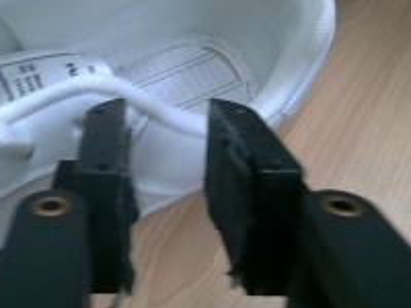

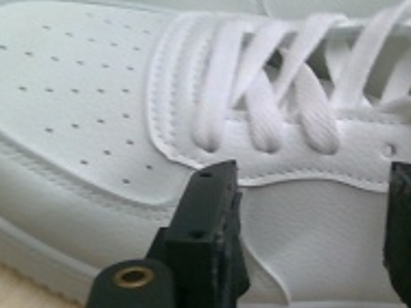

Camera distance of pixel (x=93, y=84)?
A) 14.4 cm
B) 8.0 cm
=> A) 14.4 cm
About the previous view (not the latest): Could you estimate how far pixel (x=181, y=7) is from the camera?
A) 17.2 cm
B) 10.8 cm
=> A) 17.2 cm
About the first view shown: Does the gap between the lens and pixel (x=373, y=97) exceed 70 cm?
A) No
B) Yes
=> A) No
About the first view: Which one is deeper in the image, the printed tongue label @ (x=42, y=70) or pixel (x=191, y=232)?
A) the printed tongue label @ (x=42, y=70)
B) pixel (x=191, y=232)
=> B) pixel (x=191, y=232)
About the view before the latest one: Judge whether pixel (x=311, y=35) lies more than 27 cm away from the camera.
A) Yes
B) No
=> B) No
